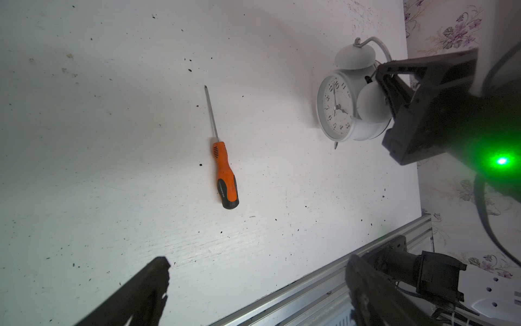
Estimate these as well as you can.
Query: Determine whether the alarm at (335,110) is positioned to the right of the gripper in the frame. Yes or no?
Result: Yes
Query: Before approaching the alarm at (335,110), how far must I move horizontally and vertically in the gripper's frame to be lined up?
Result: The gripper should go 124 mm right and 24 mm up.
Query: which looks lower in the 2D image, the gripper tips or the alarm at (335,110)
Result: In the 2D image, the gripper tips appear lower than the alarm at (335,110).
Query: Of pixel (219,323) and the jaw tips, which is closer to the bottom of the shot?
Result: Pixel (219,323) is nearer the bottom of the shot than the jaw tips.
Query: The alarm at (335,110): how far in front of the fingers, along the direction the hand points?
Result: Estimated 228 mm.
